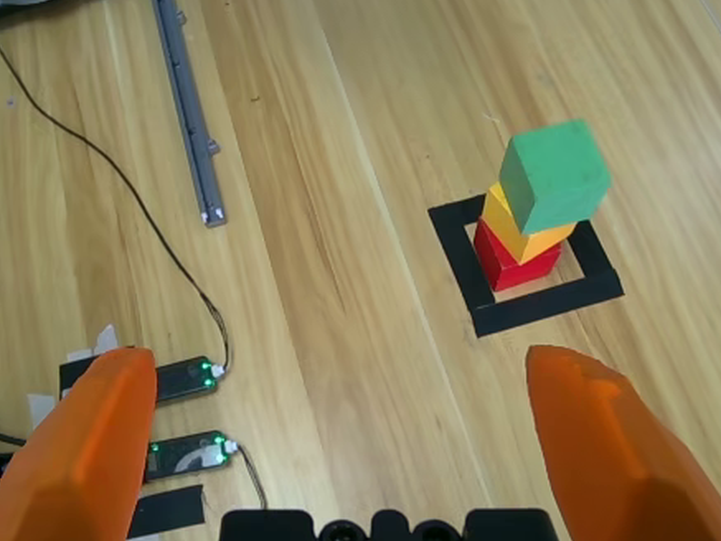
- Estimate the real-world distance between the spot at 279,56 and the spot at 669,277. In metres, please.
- ~0.337 metres
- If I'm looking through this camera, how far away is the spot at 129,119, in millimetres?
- ~521 millimetres
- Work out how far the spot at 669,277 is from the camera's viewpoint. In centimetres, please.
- ~44.4 centimetres
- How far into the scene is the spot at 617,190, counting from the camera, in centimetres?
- ~47.3 centimetres
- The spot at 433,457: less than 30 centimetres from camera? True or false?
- false
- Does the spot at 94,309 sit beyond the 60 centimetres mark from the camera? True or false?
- false
